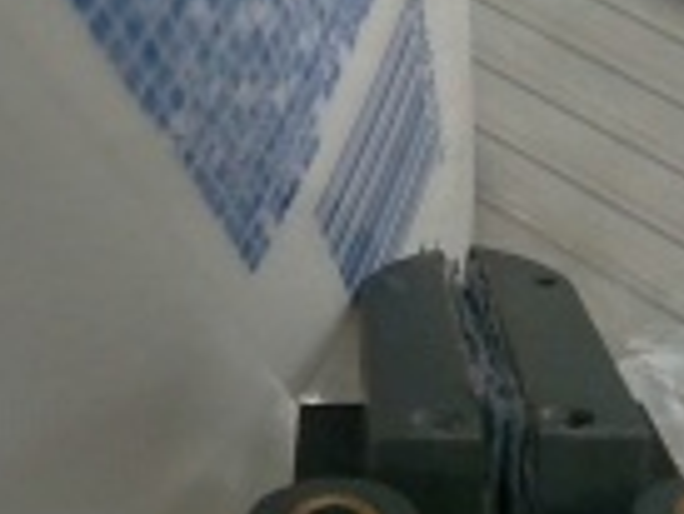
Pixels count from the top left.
Measured in 3D, the distance from the surface at (x=476, y=501) to the surface at (x=661, y=416) is eight centimetres.
As far as I can tell, the surface at (x=461, y=451) is eight centimetres from the camera.
Seen from the camera, the surface at (x=561, y=152) lies at a depth of seventeen centimetres.
Of the surface at (x=561, y=511) and the surface at (x=661, y=416), the shallower in depth is the surface at (x=561, y=511).
The 3D distance between the surface at (x=561, y=152) and the surface at (x=561, y=511) comes to ten centimetres.
The depth at the surface at (x=476, y=501) is eight centimetres.
